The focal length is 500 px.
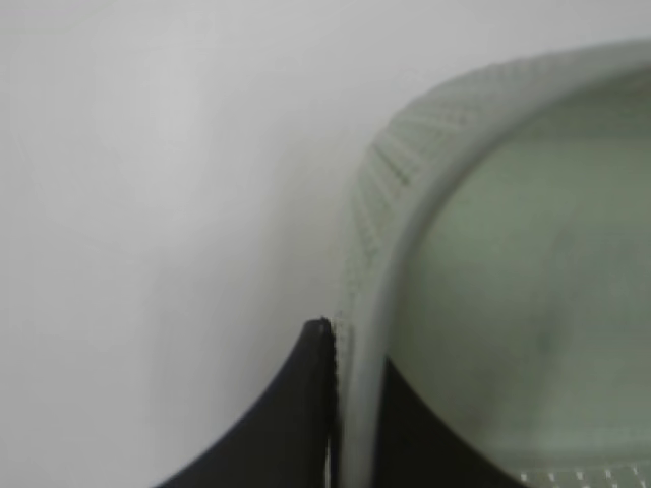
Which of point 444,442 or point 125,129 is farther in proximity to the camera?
point 125,129

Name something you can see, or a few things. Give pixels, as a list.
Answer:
- basket wall (407,203)

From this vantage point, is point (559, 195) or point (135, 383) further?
point (135, 383)

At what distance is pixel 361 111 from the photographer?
0.210m

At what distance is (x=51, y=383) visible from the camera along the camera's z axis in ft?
0.689

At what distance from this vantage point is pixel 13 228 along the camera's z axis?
0.640 feet

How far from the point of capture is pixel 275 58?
0.200m

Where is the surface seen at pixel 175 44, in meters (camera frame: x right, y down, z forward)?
(-0.057, -0.070, 0.192)

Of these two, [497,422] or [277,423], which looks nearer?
[277,423]

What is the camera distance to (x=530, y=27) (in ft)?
0.706

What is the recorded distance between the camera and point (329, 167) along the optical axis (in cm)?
21.3

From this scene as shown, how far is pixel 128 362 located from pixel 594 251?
0.187 metres

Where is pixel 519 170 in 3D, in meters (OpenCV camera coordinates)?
(0.064, -0.019, 0.167)

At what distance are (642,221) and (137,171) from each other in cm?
18.5

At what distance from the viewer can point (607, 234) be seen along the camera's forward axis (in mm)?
172

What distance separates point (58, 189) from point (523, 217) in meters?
0.172

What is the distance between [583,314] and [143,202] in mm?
170

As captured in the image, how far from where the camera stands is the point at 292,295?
0.222 meters
